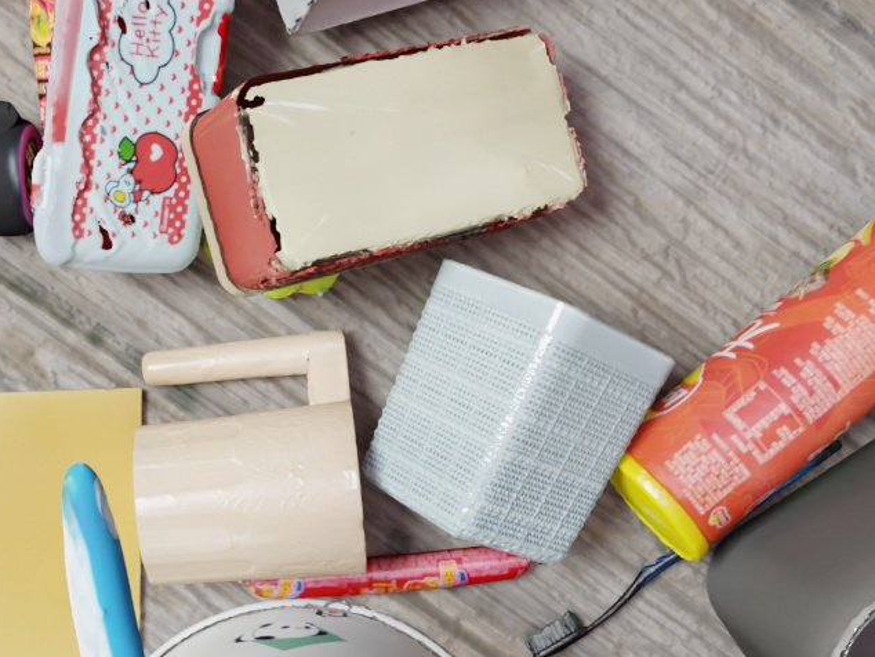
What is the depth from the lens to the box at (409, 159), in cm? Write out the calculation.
Edge pixels: (200, 206), (570, 106)
True size across the view ≈ 17.0 cm
Apparent size = √((570 - 200)² + (206 - 106)²) = 383 px
Focal length ≈ 1270 px
Depth = focal length · true size / apparent size = 1270 · 17.0 / 383 = 56.4 cm
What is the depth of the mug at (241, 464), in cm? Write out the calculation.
Edge pixels: (249, 339), (249, 580)
True size across the view ≈ 11.7 cm
Apparent size = 580 - 339 = 241 px
Depth = focal length · true size / apparent size = 1270 · 11.7 / 241 = 61.7 cm
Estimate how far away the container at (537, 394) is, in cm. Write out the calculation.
Edge pixels: (561, 301), (462, 540)
True size across the view ≈ 12.0 cm
Apparent size = √((561 - 462)² + (540 - 301)²) = 259 px
Depth = focal length · true size / apparent size = 1270 · 12.0 / 259 = 58.8 cm
